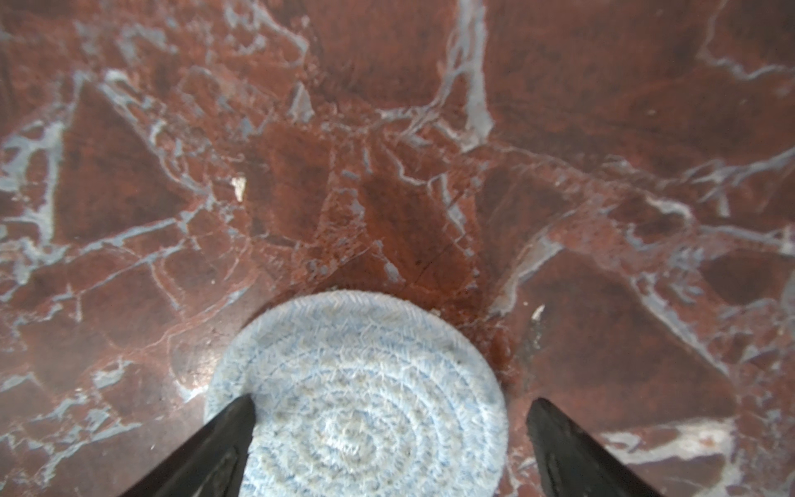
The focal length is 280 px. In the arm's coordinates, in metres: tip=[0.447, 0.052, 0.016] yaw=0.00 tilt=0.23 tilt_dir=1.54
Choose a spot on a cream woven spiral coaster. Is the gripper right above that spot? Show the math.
Cream woven spiral coaster: at (374, 389)
Going straight down, the gripper lands at: (389, 408)
Gap right in the picture ≈ -0.005 m
Gap up in the picture ≈ 0.007 m
Picture right, in the arm's axes = (cos(yaw), sin(yaw)) = (cos(0.00), sin(0.00)) = (1.000, 0.000)
Picture up, in the arm's axes = (-sin(yaw), cos(yaw)) = (0.000, 1.000)
Move = gap right · picture right + gap up · picture up = -0.005 · (1.000, 0.000) + 0.007 · (0.000, 1.000) = (-0.005, 0.007) m
Target = tip + move = (0.447, 0.052) + (-0.005, 0.007) = (0.442, 0.059) m
Distance to move = √((-0.005)² + 0.007²) = 0.009 m
Lined up (within 0.02 m)? 0.009 < 0.02, so yes
